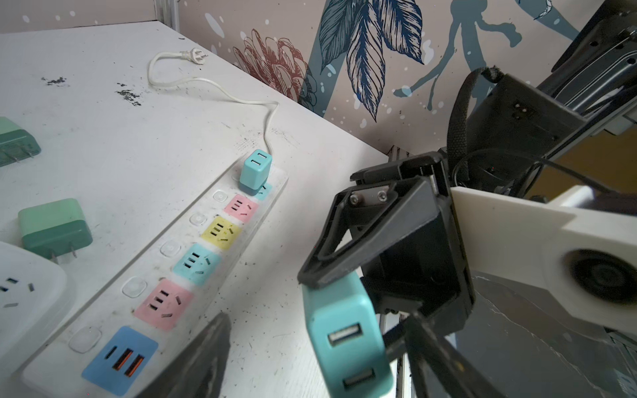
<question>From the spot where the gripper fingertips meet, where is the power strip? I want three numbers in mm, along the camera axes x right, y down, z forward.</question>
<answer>(-173, 41, 91)</answer>
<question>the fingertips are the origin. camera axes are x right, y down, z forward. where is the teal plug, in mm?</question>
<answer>(11, -4, -12)</answer>
